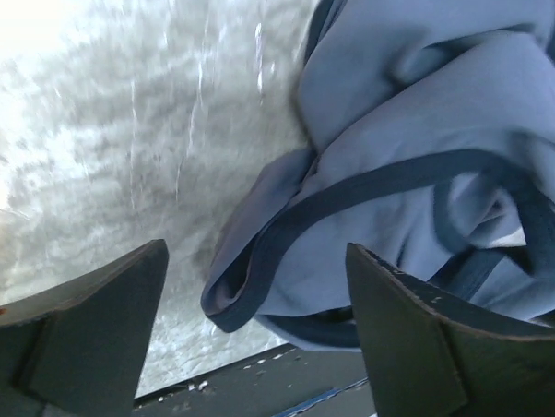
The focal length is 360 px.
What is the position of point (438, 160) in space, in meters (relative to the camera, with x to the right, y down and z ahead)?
(0.078, -0.023, 0.175)

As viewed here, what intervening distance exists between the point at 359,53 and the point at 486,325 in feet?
0.445

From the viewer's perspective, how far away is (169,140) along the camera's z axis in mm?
184

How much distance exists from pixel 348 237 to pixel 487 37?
0.385 feet

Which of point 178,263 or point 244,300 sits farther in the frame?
point 178,263

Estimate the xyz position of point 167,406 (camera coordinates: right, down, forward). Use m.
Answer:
(-0.073, 0.131, 0.235)

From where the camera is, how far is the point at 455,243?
226 millimetres

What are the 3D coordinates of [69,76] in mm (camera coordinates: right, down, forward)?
(-91, -58, 155)

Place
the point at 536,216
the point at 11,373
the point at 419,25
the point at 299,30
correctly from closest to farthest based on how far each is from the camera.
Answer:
the point at 11,373
the point at 419,25
the point at 536,216
the point at 299,30

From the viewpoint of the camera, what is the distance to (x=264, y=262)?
7.80 inches

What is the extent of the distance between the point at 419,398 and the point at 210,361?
0.630ft

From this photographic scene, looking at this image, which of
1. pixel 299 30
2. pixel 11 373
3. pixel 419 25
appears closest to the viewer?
pixel 11 373

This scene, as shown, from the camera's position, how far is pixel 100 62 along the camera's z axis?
0.159m

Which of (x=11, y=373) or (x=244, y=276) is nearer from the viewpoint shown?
(x=11, y=373)

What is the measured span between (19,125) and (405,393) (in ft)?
0.576

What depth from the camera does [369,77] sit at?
17.1 centimetres

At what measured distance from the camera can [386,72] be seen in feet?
0.554

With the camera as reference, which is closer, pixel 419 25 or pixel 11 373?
pixel 11 373

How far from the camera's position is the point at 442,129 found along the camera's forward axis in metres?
0.161

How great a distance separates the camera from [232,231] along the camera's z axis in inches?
7.69

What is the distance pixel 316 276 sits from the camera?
22.1 cm

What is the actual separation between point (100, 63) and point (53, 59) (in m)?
0.018
